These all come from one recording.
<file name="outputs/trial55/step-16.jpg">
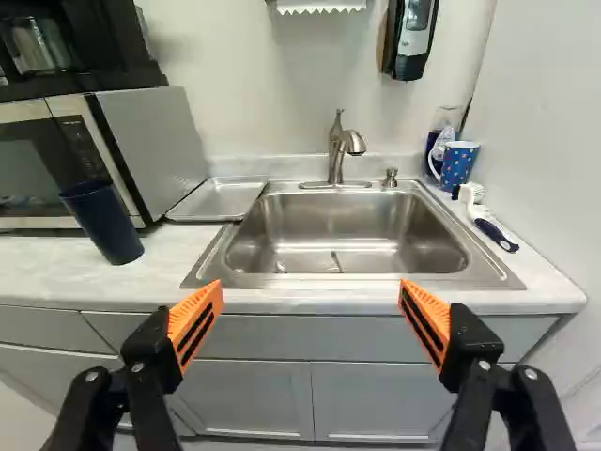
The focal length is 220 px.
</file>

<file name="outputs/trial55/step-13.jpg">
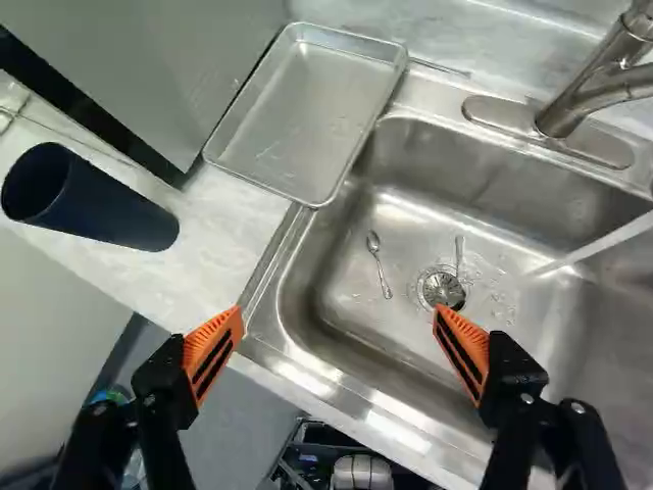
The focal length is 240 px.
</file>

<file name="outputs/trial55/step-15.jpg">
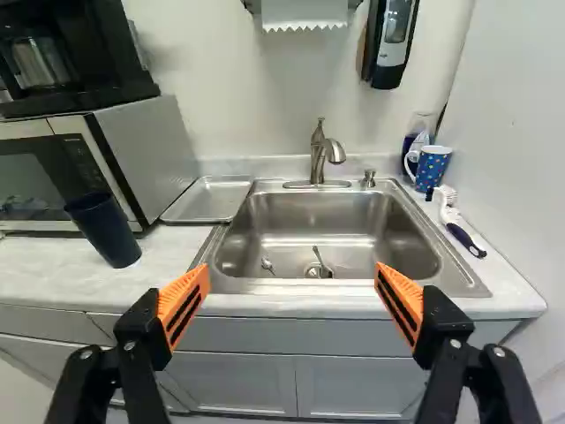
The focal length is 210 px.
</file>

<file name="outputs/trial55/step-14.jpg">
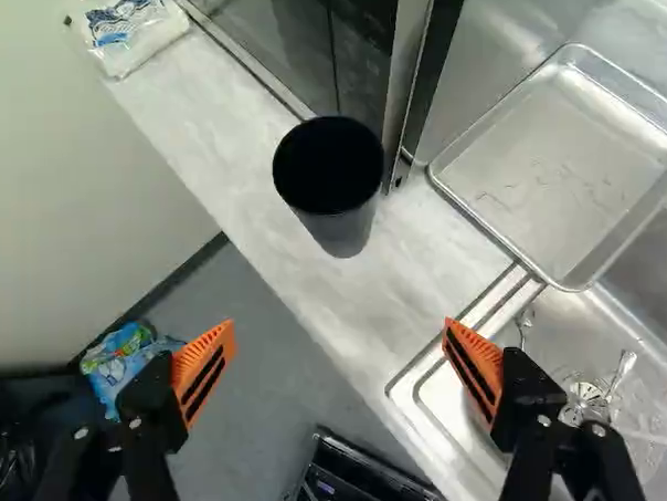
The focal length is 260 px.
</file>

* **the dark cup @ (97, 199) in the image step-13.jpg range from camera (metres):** 0.257
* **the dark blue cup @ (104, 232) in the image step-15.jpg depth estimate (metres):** 0.434
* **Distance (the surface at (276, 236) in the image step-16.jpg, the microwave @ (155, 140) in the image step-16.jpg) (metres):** 0.451
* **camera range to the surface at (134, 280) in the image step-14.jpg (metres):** 1.113
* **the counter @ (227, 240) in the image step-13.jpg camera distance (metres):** 0.385
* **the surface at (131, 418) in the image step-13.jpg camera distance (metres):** 0.102
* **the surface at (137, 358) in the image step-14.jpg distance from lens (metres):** 1.089
